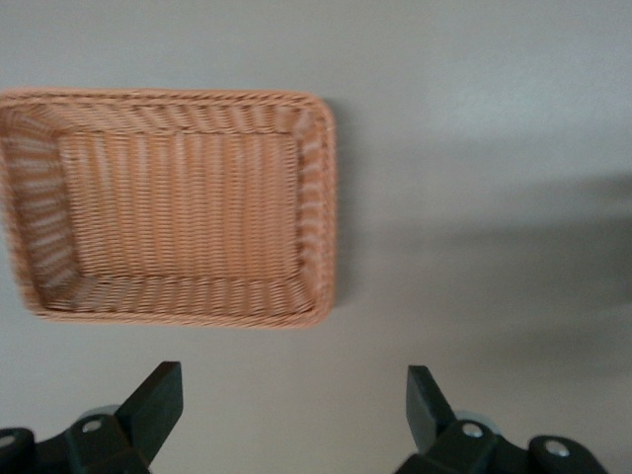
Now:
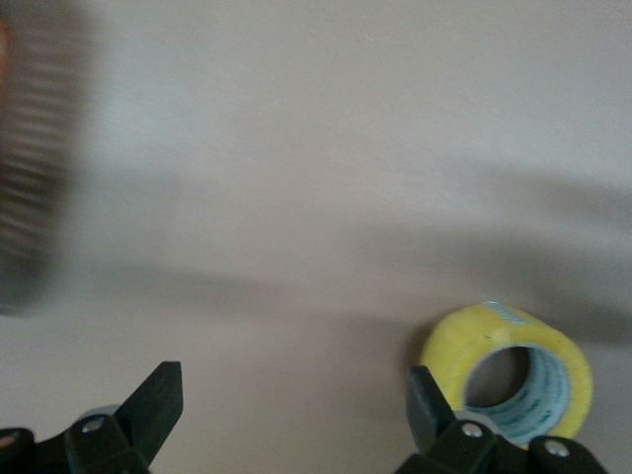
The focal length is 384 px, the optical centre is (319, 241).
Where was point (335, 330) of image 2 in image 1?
[538, 267]
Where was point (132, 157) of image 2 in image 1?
[394, 195]
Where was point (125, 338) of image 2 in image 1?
[408, 306]
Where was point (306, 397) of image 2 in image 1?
[527, 314]
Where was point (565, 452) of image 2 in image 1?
on the gripper
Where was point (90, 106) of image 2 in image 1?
[363, 171]
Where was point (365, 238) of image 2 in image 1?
[549, 205]
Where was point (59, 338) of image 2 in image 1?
[368, 316]
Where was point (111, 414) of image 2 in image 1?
on the gripper
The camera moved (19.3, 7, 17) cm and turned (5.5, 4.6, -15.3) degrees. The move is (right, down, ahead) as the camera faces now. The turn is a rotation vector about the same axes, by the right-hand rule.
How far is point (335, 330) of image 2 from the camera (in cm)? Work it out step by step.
Match in image 1: (538, 267)
Lens distortion: small
With the camera's turn undone = (538, 267) rotated by (-5.5, -4.6, 15.3) degrees = (484, 354)
Disparity in x = 484 − 335 = 149 px
Pixels from centre = 484 − 319 = 165 px
Depth = (focal length × move right − pixels from centre × move ahead) / disparity = (384 × 19.3 − 165 × 17) / 149 = (7411.2 − 2805) / 149 = 4606.2 / 149 = 30.9 cm
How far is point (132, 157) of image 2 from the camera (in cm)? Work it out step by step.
Match in image 1: (394, 195)
Lens distortion: small
With the camera's turn undone = (394, 195) rotated by (-5.5, -4.6, 15.3) degrees = (367, 249)
Disparity in x = 367 − 132 = 235 px
Pixels from centre = 367 − 319 = 48 px
Depth = (focal length × move right − pixels from centre × move ahead) / disparity = (384 × 19.3 − 48 × 17) / 235 = (7411.2 − 816) / 235 = 6595.2 / 235 = 28.1 cm
